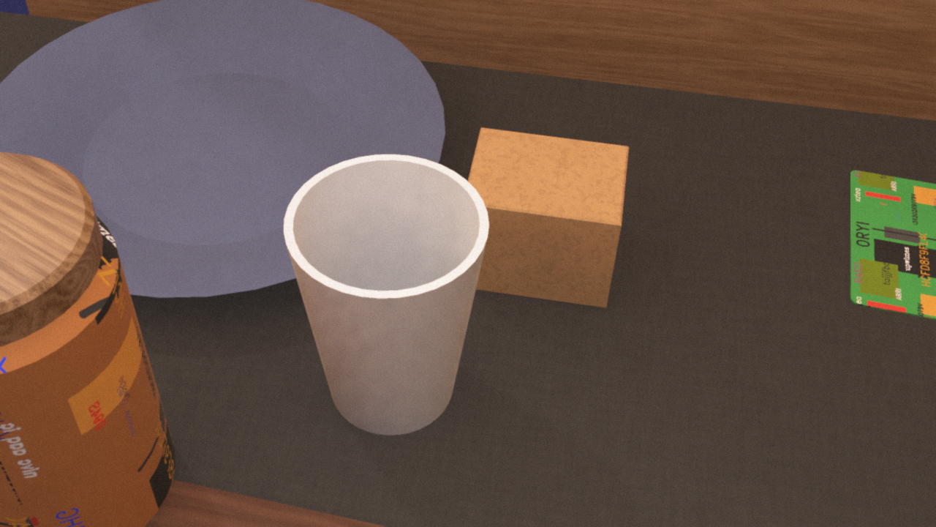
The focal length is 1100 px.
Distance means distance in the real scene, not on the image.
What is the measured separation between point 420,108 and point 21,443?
25.7 centimetres

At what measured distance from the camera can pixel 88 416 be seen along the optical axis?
0.316m

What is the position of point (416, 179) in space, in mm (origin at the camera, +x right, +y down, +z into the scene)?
(-18, -29, 383)

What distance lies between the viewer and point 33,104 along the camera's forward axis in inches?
20.00

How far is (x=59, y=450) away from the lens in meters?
0.317

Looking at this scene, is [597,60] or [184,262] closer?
[184,262]

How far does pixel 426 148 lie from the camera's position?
48.9 cm

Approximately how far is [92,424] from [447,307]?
4.43 inches

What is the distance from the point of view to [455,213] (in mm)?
381

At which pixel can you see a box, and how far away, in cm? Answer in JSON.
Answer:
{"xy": [549, 214], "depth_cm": 42.0}

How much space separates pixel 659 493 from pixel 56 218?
0.224m

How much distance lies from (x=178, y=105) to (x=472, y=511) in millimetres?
259

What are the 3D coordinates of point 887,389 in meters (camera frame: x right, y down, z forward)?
(0.163, 0.049, 0.428)

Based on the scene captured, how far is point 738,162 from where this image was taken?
1.698 feet

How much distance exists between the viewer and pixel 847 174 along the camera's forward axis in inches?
20.25

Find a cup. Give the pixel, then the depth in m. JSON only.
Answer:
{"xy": [382, 249], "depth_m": 0.405}

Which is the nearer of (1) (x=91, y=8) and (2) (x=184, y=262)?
(2) (x=184, y=262)

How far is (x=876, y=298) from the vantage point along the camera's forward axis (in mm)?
460

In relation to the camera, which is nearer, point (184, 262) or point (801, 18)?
point (184, 262)
